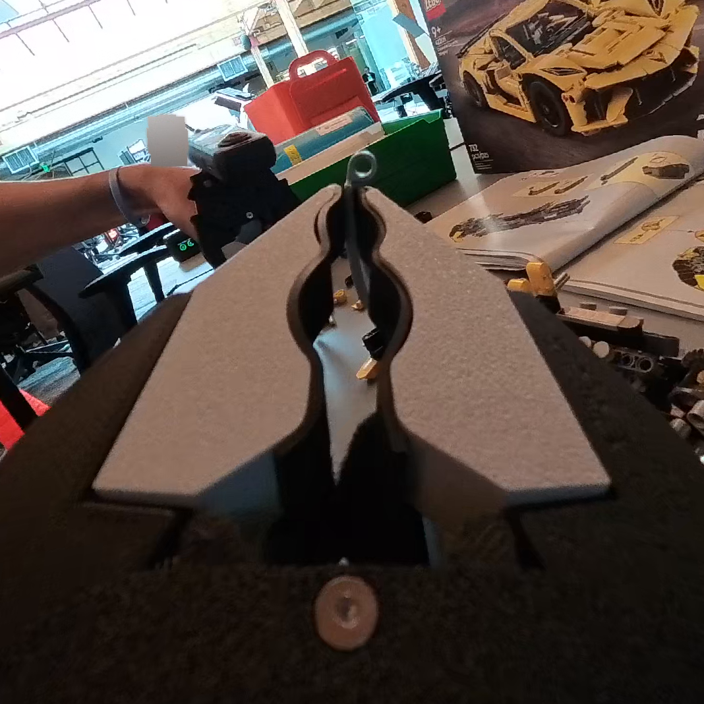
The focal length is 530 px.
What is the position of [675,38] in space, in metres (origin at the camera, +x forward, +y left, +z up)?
(0.390, -0.267, 0.258)

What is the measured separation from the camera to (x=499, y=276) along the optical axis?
42.0 cm

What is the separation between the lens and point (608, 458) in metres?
0.071

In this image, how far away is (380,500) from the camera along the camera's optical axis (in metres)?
0.260

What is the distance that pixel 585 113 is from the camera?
50.3 centimetres

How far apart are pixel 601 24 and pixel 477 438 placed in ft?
1.706

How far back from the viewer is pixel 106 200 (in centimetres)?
47.2

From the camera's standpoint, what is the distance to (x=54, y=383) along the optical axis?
323.5cm

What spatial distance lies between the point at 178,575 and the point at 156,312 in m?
0.047

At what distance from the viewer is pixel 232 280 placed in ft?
0.322

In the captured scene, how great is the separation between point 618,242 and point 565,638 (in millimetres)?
376

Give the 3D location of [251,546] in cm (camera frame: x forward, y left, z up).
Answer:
(7.7, 1.3, -2.4)

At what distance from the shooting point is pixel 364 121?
1.393 meters

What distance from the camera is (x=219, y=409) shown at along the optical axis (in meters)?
0.078

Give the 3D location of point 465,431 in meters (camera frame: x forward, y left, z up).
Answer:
(0.074, -0.015, -0.010)
